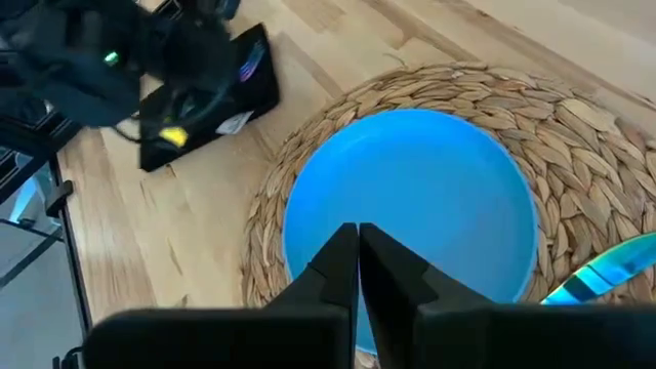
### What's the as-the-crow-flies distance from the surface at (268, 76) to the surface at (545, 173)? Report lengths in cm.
About 32.0 cm

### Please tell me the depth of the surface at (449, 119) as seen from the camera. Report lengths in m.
About 0.272 m

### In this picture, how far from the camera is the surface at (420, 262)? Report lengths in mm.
About 76 mm

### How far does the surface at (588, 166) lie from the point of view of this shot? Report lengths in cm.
About 25.3 cm

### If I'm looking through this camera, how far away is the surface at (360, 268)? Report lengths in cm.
About 9.3 cm

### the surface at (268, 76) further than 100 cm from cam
No

